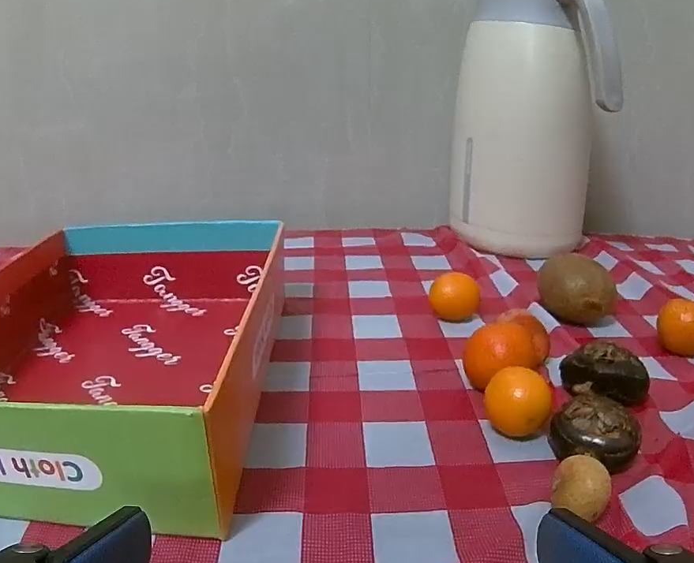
Need depth of the box seen at (46, 448) from the camera. (in metres)
Answer: approximately 0.176 meters
Please tell me the depth of the cloth seen at (331, 480) as seen from the camera. (in metres)
Answer: approximately 0.227 meters
Depth estimate for the surface at (388, 154), please. (in metres)
Answer: approximately 0.597 meters
The surface at (16, 91) nearer to the lens than the surface at (171, 348)?
Answer: no
Say whether the surface at (306, 331) is located less than 0.16 meters from the camera that shot this.
Answer: no
How much distance separates the camera from the surface at (482, 98)? (in metres)
Answer: approximately 0.470 meters
